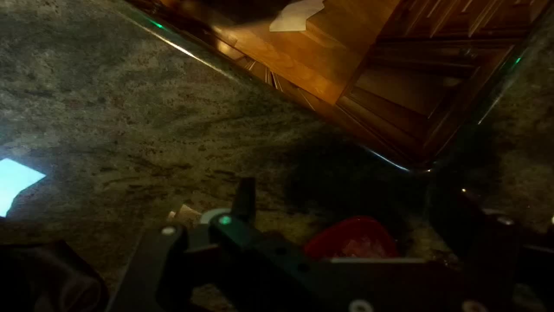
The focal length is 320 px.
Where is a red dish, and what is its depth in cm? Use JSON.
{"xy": [357, 238], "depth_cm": 52.2}
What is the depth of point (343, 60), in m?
1.347
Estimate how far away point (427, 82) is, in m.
0.710
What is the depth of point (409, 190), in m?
0.519
